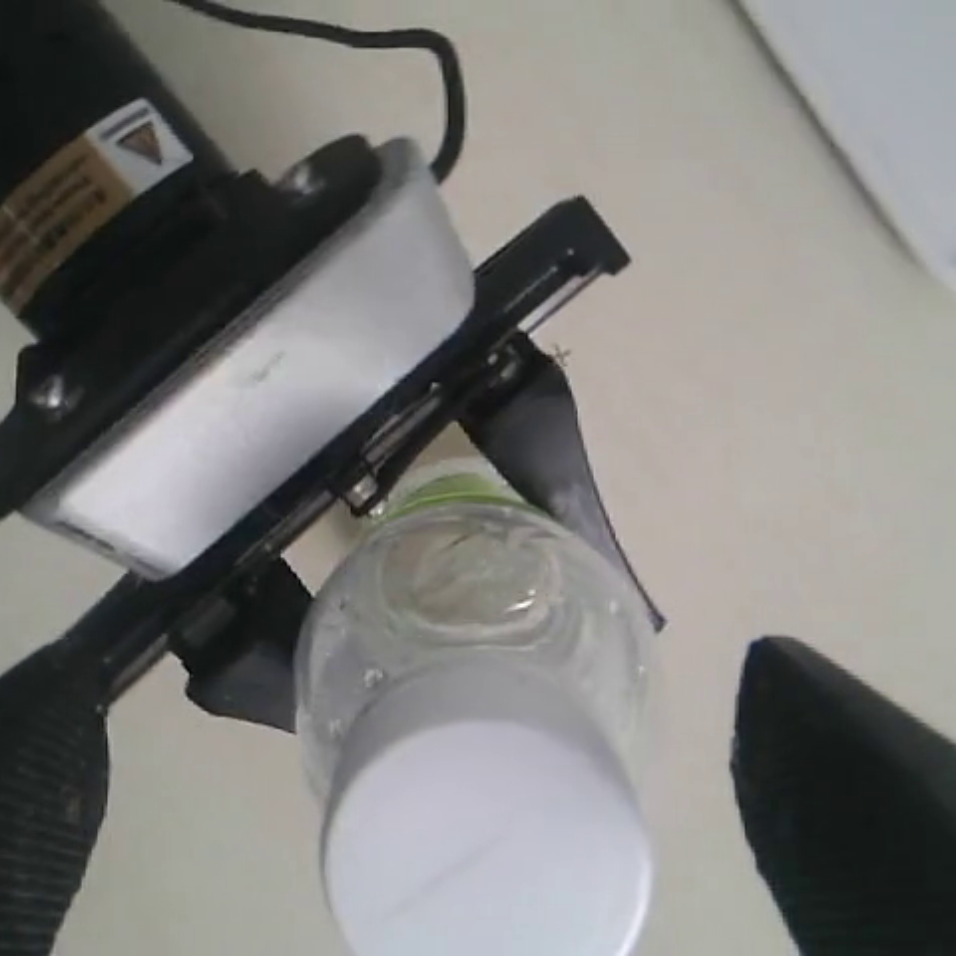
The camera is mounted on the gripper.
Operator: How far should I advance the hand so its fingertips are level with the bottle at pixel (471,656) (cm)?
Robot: 1.7 cm.
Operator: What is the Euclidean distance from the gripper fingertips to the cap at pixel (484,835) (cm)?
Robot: 1.5 cm.
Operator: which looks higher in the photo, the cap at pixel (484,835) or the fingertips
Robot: The fingertips.
